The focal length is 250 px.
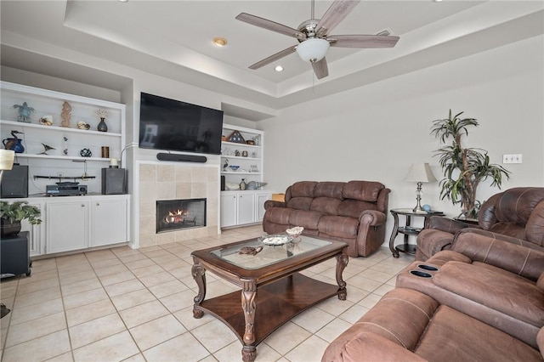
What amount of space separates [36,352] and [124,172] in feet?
9.05

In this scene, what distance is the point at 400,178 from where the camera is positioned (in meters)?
3.93

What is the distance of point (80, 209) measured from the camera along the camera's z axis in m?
3.46

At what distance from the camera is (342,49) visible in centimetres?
360

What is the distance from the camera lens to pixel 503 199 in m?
2.37

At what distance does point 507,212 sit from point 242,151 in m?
4.80

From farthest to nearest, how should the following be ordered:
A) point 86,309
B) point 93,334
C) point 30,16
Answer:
point 30,16
point 86,309
point 93,334

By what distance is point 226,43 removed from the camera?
3473 mm

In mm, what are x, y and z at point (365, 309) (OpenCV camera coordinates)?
(797, 1093, 2119)

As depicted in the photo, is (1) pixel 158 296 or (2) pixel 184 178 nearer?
(1) pixel 158 296

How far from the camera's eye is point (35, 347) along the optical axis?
162 cm

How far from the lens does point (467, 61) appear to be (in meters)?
3.29

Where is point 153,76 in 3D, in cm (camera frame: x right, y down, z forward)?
(-187, -165, 393)

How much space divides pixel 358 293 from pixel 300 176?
320cm

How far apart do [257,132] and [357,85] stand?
2.63m

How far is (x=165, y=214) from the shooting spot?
4.23 m

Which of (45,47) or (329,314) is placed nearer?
(329,314)

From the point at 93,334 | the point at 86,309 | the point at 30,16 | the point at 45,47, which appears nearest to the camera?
the point at 93,334

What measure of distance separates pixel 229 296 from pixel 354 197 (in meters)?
2.65

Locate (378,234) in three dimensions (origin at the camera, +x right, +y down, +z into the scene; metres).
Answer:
(1.59, 0.79, 3.72)

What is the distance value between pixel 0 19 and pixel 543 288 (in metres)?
4.89

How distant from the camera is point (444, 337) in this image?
0.96 m

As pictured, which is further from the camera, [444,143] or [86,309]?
[444,143]
